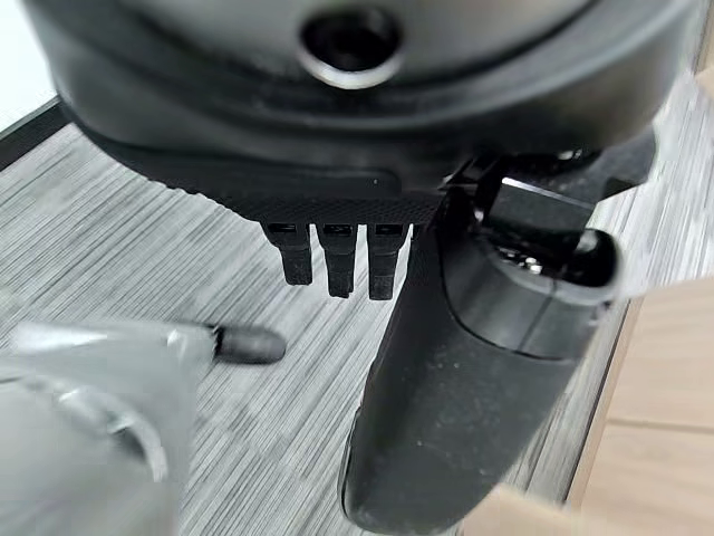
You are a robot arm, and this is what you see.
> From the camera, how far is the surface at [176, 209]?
55.1 centimeters
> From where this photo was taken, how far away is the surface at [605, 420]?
69.0 centimeters
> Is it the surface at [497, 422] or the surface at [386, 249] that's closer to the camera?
The surface at [497, 422]
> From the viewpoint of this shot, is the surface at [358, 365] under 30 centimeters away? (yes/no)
No
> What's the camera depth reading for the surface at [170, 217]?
54.5 centimeters
